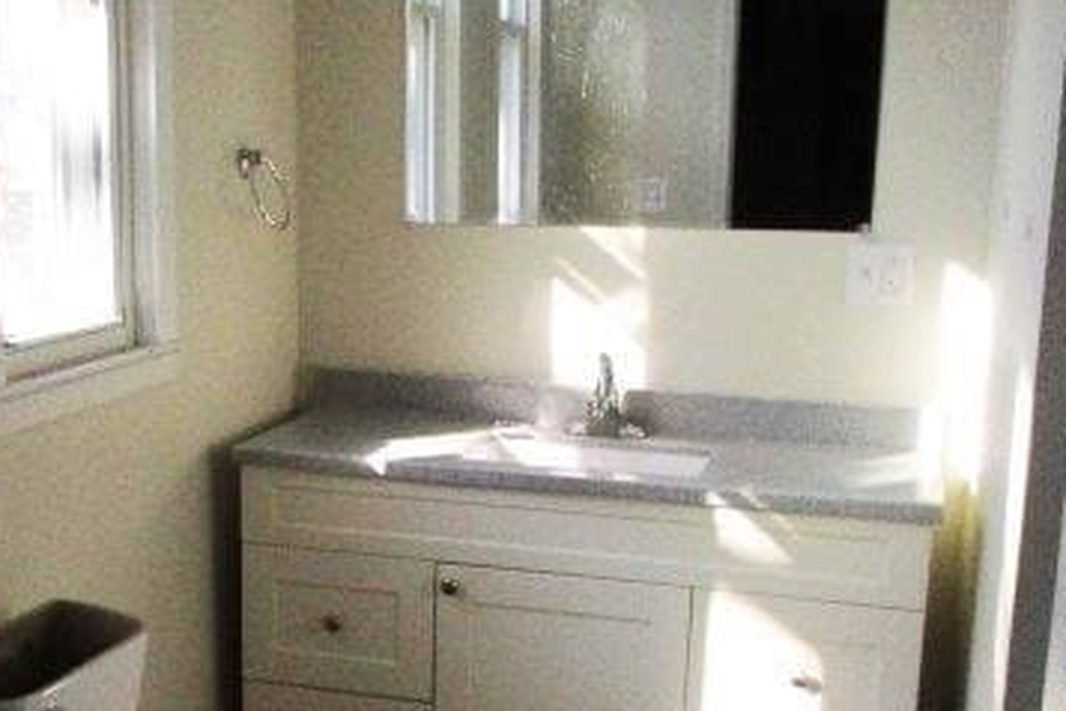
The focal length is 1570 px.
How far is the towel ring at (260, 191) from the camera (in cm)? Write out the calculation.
Opposite edges: (249, 146), (286, 231)
Physical span ≈ 18.1 cm
Span in the image = √((286 − 249)² + (231 − 146)²) = 93 px
Distance = focal length × physical span / span in the image = 1570 × 18.1 / 93 = 305.6 cm
